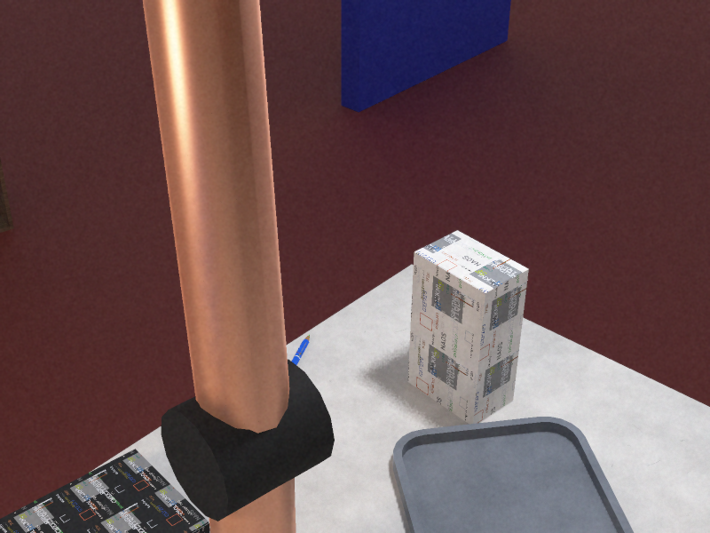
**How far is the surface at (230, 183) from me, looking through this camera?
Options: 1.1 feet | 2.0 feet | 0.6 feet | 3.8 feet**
2.0 feet

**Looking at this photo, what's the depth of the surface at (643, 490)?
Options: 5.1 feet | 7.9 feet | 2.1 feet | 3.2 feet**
3.2 feet

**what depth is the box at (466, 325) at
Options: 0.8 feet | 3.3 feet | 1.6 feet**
3.3 feet

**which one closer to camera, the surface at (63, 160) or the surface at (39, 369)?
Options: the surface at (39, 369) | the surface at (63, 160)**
the surface at (39, 369)

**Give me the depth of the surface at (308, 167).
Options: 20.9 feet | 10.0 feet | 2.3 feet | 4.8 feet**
10.0 feet

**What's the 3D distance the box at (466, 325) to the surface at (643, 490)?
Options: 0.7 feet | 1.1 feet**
0.7 feet

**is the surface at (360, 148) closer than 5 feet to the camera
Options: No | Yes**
No

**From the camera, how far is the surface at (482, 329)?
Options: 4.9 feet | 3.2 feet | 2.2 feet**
3.2 feet

